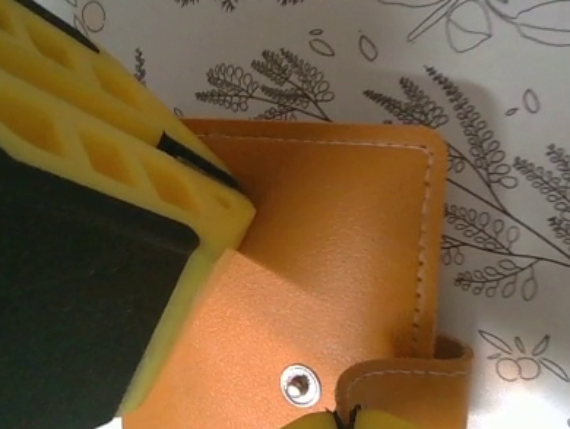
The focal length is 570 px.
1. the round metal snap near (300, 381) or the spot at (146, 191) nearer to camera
spot at (146, 191)
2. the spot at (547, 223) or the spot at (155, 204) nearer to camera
spot at (155, 204)
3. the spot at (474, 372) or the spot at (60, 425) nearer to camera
spot at (60, 425)
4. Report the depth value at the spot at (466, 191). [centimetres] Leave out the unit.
11.4
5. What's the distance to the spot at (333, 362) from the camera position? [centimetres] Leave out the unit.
11.3
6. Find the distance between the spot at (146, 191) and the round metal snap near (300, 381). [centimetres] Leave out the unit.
6.0
